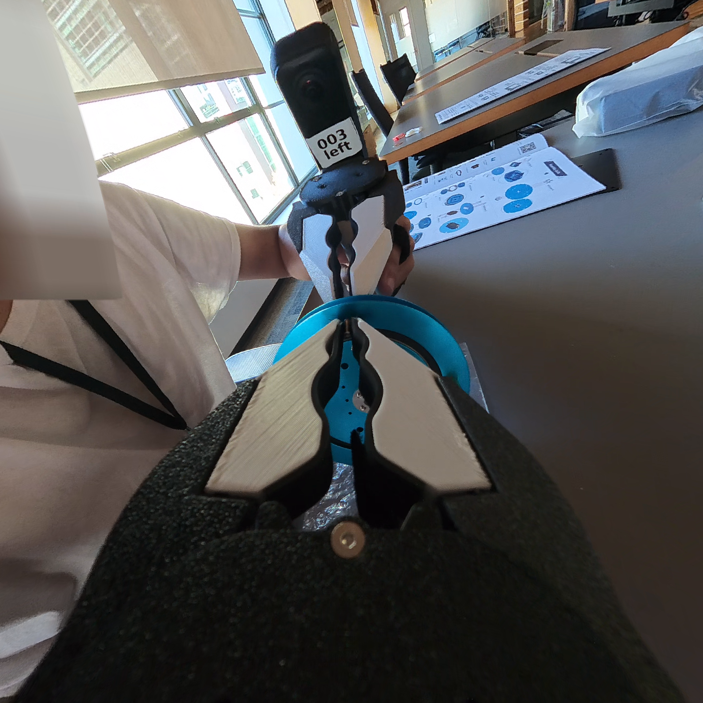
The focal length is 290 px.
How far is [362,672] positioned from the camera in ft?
0.126

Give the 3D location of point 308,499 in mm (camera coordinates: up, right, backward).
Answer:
(-37, -11, -73)

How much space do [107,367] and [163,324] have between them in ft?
0.258

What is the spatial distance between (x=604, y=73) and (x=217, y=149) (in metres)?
2.803

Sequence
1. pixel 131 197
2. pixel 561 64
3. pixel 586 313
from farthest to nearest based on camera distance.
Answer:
pixel 561 64, pixel 131 197, pixel 586 313

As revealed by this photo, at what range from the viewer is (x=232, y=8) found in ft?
8.662

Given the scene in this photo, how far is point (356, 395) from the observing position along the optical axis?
17.1cm

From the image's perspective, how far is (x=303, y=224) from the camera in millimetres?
224

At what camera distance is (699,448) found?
14.9 cm

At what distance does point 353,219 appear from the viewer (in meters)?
0.207

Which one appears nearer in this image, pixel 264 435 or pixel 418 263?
pixel 264 435

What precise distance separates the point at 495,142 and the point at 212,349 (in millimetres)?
1051

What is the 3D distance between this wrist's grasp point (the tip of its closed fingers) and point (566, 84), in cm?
107.5

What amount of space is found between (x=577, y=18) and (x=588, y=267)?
4294 millimetres

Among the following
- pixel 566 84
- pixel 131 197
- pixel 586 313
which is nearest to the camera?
pixel 586 313

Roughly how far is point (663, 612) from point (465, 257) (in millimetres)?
325

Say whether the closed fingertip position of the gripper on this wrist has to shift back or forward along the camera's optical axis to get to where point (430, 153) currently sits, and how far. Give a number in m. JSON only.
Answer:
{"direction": "forward", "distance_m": 0.812}

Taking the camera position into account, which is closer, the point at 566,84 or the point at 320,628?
the point at 320,628

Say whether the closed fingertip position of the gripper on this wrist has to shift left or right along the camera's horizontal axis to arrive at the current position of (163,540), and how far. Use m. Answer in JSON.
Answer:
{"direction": "left", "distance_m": 0.034}

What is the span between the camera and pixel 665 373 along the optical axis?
17.9cm

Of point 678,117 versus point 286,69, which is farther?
point 678,117

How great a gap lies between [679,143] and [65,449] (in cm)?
72.9

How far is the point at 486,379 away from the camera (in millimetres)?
227

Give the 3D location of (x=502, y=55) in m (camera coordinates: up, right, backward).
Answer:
(1.580, 0.806, -1.574)

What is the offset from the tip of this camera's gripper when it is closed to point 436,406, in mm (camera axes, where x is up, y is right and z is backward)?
(-31, 25, 68)

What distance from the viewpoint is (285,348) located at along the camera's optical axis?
17.5 centimetres

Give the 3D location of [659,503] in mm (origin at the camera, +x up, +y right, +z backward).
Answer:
(-73, 147, -140)
